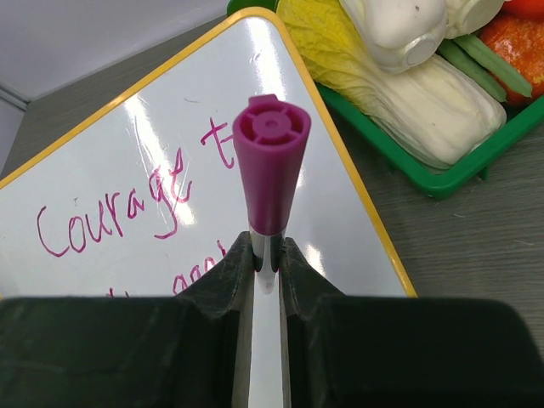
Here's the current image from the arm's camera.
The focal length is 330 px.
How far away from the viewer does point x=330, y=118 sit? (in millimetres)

213 mm

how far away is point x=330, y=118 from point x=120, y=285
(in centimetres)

21.1 cm

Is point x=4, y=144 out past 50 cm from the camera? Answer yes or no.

yes

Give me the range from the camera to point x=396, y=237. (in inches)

11.5 in

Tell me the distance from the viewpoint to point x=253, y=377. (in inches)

9.9 in

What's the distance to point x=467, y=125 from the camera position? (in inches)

9.1 in

